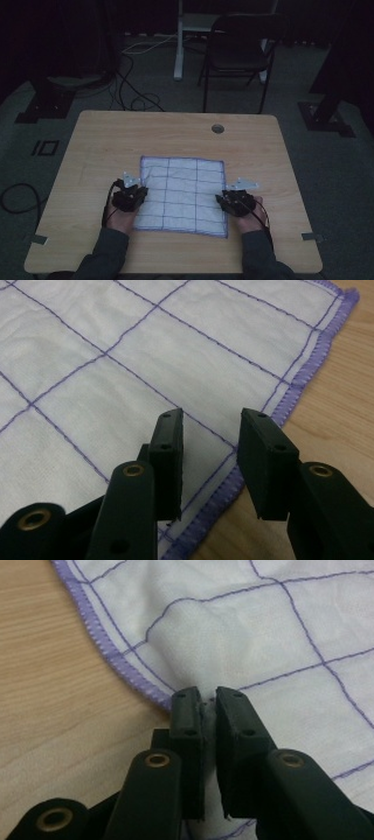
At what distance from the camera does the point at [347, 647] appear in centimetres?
The range from the camera to the point at [347, 647] is 14.3 centimeters.
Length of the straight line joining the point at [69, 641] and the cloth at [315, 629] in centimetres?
Straight-line distance, the point at [69, 641] to the cloth at [315, 629]: 11.6 centimeters.
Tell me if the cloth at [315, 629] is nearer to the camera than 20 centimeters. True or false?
true
